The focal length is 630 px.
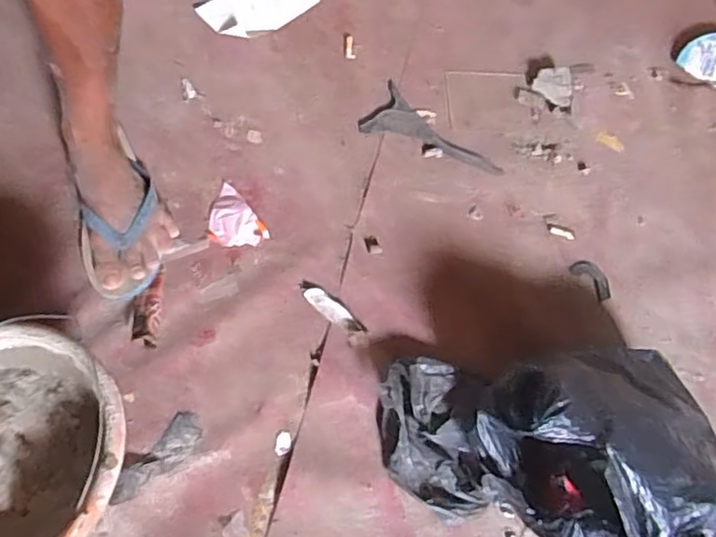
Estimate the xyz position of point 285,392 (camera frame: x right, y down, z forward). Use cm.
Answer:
(-9.1, 15.4, 77.6)

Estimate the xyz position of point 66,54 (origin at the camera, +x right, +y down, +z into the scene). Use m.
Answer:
(-0.320, -0.234, 0.672)

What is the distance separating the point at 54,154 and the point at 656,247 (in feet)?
2.791

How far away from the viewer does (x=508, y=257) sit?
0.890 metres

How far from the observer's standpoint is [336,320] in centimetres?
82.5

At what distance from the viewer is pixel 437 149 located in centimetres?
93.0

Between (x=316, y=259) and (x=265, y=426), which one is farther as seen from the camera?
(x=316, y=259)

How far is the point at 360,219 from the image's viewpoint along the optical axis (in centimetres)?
88.5

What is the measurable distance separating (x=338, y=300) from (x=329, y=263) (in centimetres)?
5.5

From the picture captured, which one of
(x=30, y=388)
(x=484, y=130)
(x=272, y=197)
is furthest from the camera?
(x=484, y=130)

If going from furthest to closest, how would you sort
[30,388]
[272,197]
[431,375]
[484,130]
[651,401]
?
1. [484,130]
2. [272,197]
3. [431,375]
4. [651,401]
5. [30,388]

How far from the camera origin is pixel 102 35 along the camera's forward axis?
67.5 cm

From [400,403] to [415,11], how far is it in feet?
2.112

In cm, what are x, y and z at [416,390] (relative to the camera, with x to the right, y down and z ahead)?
(7.0, 14.9, 77.3)

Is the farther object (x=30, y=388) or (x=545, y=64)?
(x=545, y=64)

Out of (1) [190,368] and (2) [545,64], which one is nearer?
(1) [190,368]

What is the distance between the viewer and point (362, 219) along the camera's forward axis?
2.907 feet

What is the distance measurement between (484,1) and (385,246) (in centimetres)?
48.6

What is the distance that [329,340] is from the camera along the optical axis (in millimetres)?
814

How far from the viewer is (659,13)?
1.089 meters

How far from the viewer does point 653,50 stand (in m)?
1.065

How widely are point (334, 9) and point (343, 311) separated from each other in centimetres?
50.0

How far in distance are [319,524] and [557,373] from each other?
1.044 ft
